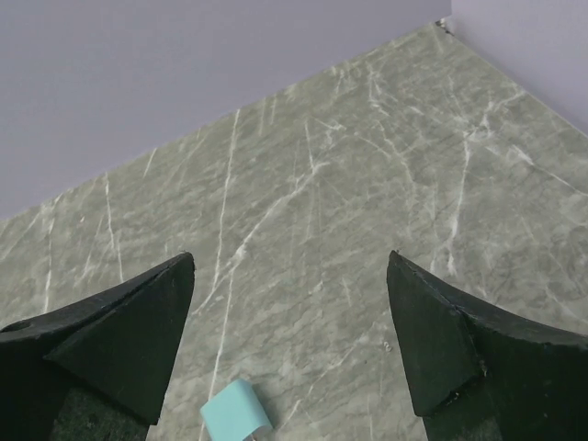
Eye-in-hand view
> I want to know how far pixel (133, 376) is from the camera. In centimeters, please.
I'd say 10.0 cm.
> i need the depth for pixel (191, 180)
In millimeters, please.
Approximately 505 mm.
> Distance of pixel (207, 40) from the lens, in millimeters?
Roughly 494 mm.
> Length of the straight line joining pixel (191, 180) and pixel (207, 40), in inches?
Straight line: 7.6 in.
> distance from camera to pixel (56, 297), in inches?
I'd say 17.9 in.
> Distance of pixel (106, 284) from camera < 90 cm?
Yep
